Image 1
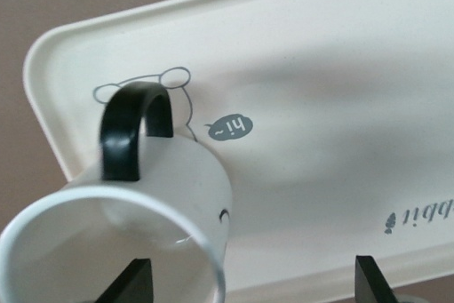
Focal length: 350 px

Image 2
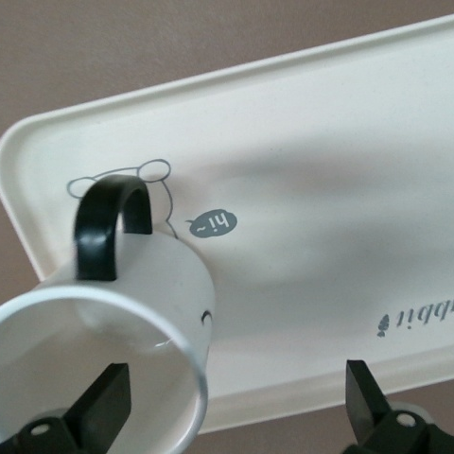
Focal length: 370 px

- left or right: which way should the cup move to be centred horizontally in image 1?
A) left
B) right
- B) right
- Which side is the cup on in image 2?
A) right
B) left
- B) left
